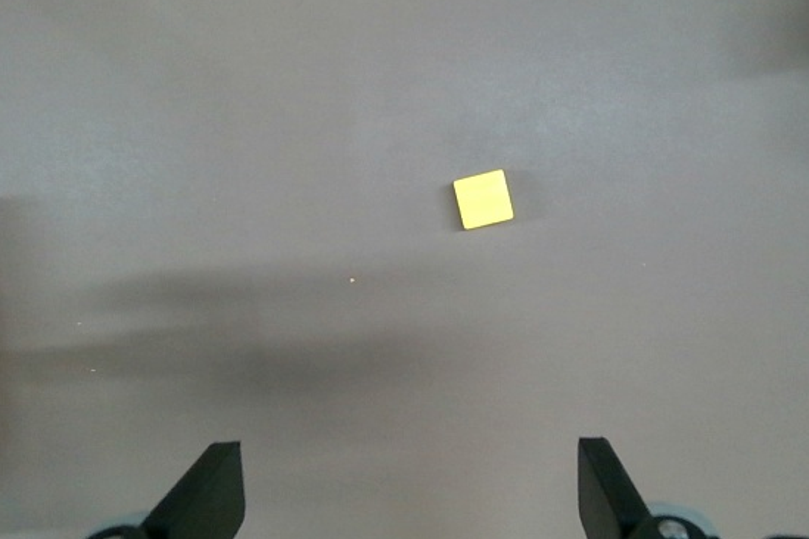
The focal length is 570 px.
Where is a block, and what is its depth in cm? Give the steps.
Location: (482, 201)
Opposite edges: (456, 206), (511, 192)
Size in pixels = √((511 − 456)² + (206 − 192)²) = 57 px
Real size ≈ 5.7 cm
Distance from the camera = focal length × real size / size in pixels = 570 × 5.7 / 57 = 57.0 cm
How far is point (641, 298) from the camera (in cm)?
60.3
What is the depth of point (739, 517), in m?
0.626
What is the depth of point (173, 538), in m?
0.114
